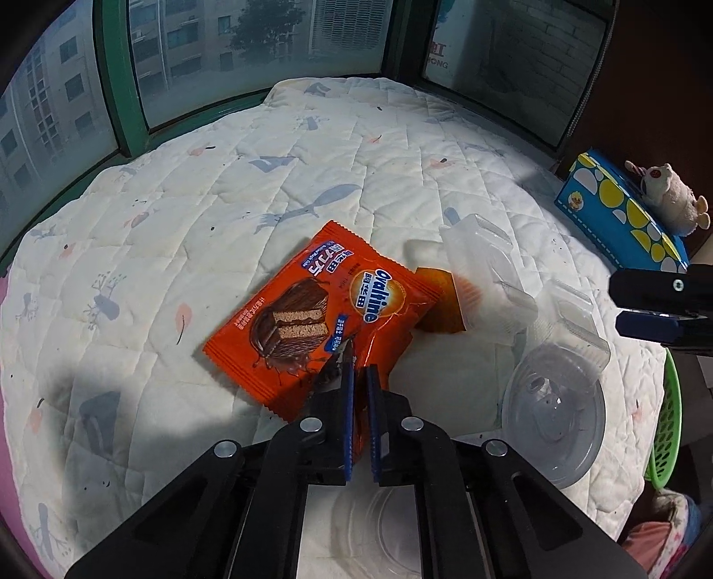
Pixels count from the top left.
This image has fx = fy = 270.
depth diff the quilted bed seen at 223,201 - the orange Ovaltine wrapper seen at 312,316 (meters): 0.073
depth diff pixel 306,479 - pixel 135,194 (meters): -0.156
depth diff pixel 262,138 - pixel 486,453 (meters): 0.221
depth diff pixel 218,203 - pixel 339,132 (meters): -0.088
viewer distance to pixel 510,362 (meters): 0.160
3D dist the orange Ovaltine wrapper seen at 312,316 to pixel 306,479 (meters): 0.090
